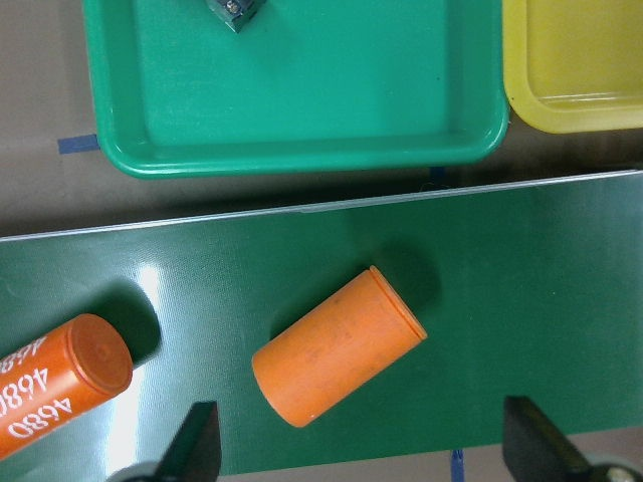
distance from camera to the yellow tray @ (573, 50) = 12.0 inches
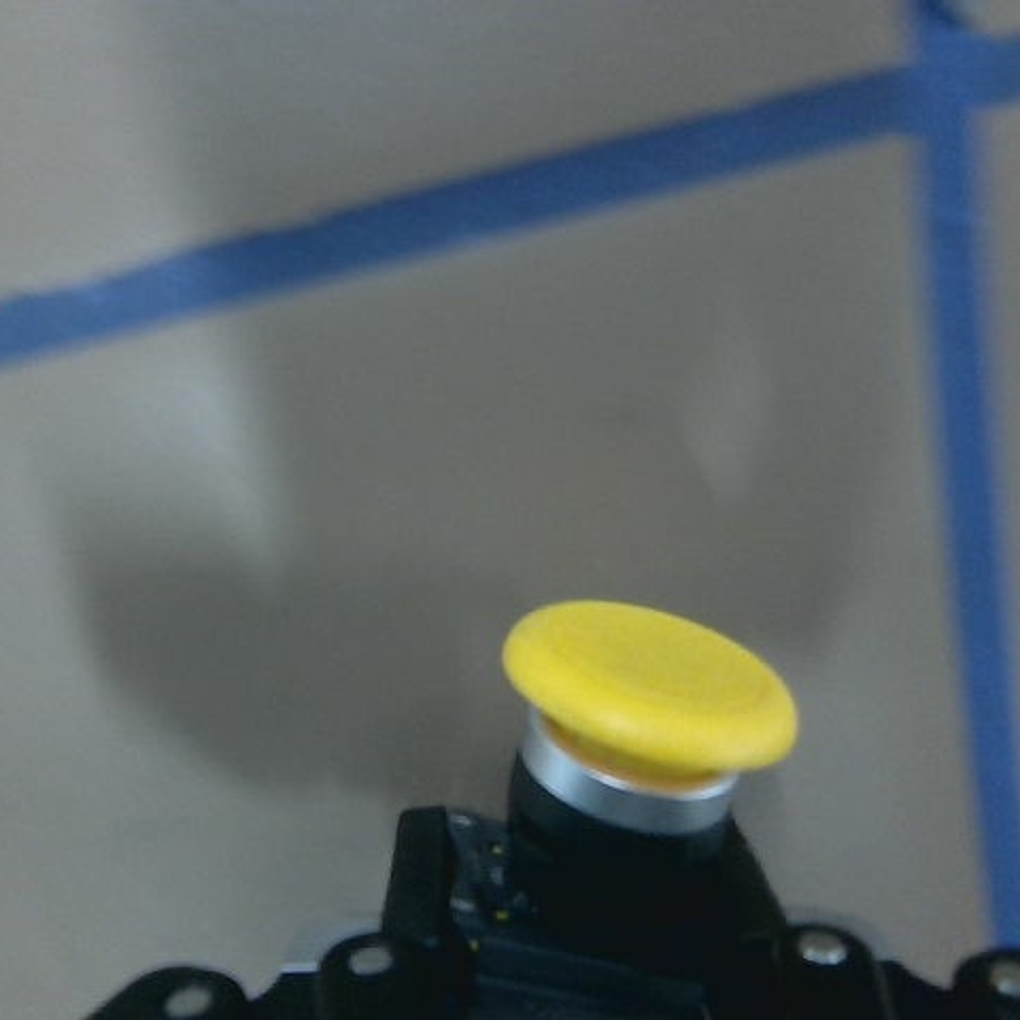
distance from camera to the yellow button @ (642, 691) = 5.3 inches
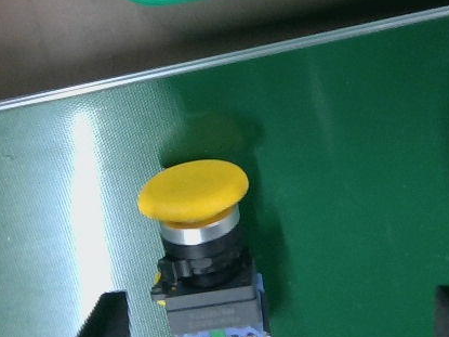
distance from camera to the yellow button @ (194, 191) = 6.8 inches
